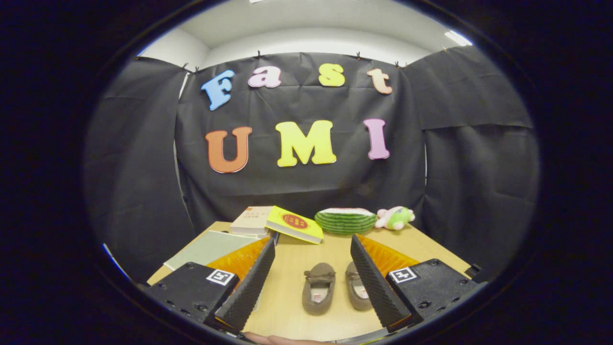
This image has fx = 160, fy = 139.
How big is the depth gap between the surface at (324, 142) and the yellow book near (294, 224)? In mm, please.
Answer:
roughly 259 mm
Are the camera and the beige book near (251, 221) less than 500 mm apart?
Answer:
no
So how far away from us is the watermelon-shaped cushion near (346, 221) in this picture? In mm, please.
Answer:
roughly 682 mm
Of the surface at (307, 260) and the surface at (416, 131), is the latter farther from the camera?
Answer:
yes
How far is the surface at (284, 101) from where the picture was taken? In mm, please.
Answer:
roughly 880 mm
Depth of the surface at (317, 230) from the viewer? In mm, please.
Answer:
roughly 713 mm
Could you estimate how far the surface at (221, 172) is from the camera? In mm, please.
Answer:
roughly 884 mm
